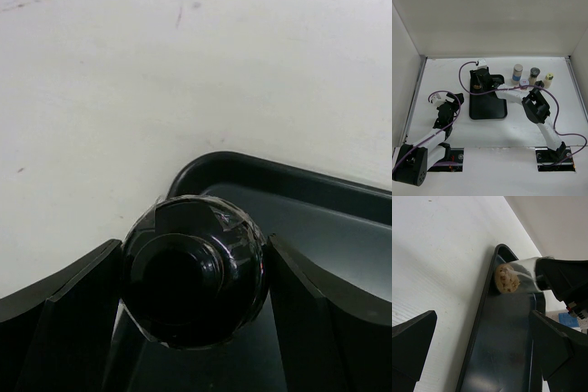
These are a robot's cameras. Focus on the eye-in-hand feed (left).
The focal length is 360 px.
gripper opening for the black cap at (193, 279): 5.1 cm
